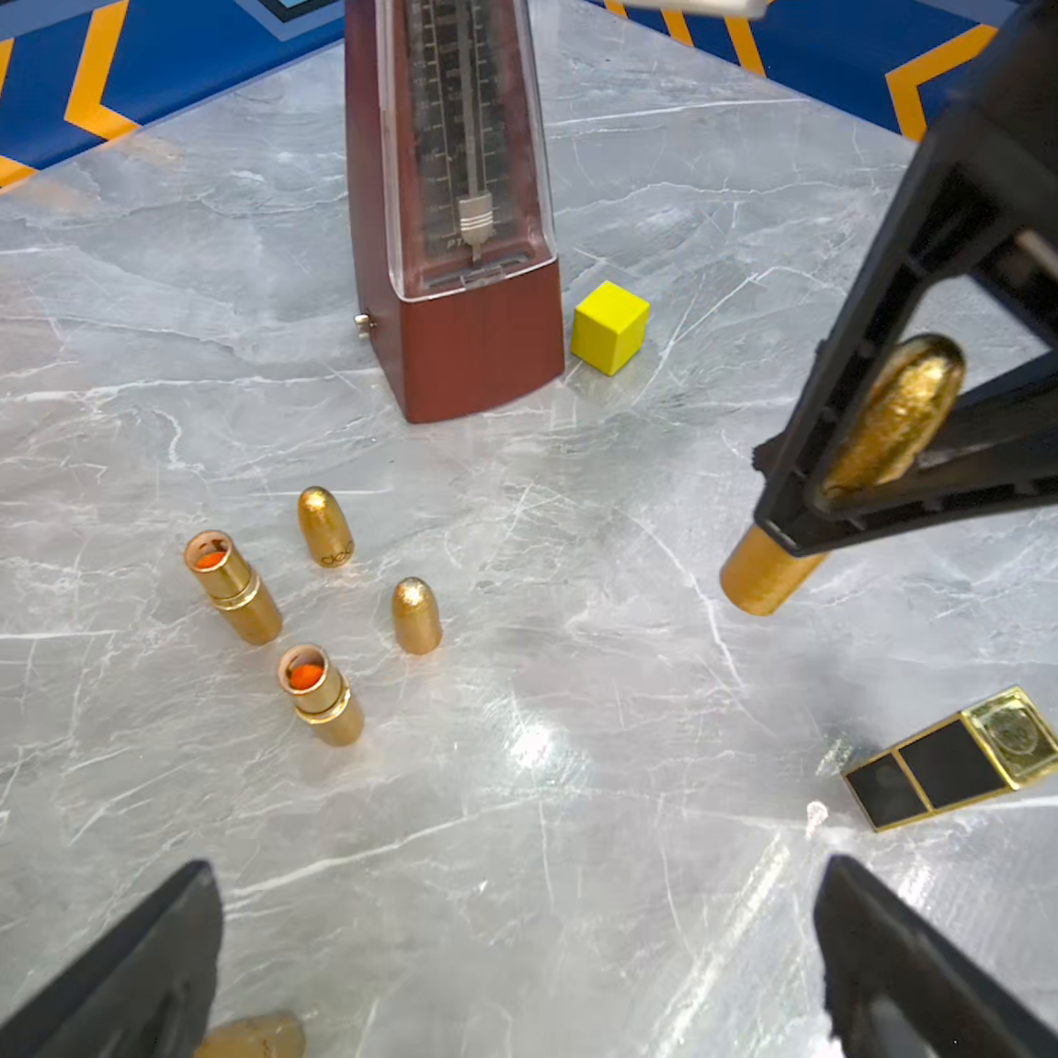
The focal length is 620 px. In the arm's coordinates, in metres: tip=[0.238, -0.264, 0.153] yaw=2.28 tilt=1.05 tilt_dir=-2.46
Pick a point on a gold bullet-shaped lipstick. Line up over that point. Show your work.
Gold bullet-shaped lipstick: pixel (773, 573)
Where the gripper would land: (505, 935)
Error right in the image ≈ 0.065 m
Error up in the image ≈ 0.069 m
Image right, in the arm's axes = (cos(yaw), sin(yaw)) = (cos(2.28), sin(2.28)) = (-0.651, 0.759)
Image up, in the arm's axes = (-sin(yaw), cos(yaw)) = (-0.759, -0.651)
Move = error right × image right + error up × image up = 0.065 × (-0.651, 0.759) + 0.069 × (-0.759, -0.651) = (-0.095, 0.004) m
Goal = tip + move = (0.238, -0.264) + (-0.095, 0.004) = (0.143, -0.260) m
Length of the move = √((-0.095)² + 0.004²) = 0.095 m
Already lined up (within 0.02 m)? 0.095 ≥ 0.02, so no
